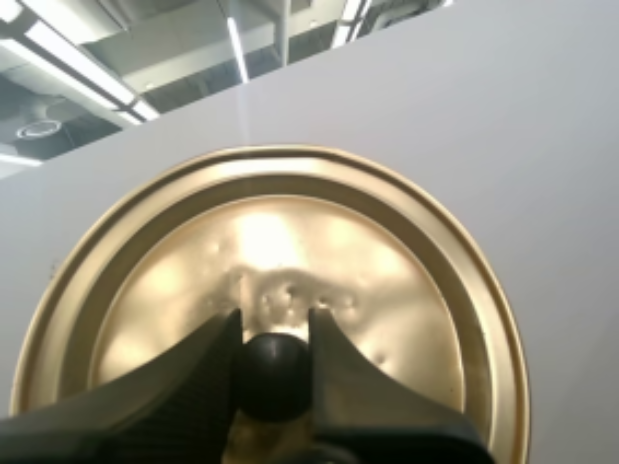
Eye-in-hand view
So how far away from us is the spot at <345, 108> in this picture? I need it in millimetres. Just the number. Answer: 371
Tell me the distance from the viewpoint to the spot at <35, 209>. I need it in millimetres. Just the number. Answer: 317
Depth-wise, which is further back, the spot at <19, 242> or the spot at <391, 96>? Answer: spot at <391, 96>
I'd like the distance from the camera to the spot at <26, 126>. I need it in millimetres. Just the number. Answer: 1559
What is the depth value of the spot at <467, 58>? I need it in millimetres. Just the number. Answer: 392
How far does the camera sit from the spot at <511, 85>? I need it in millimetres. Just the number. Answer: 377
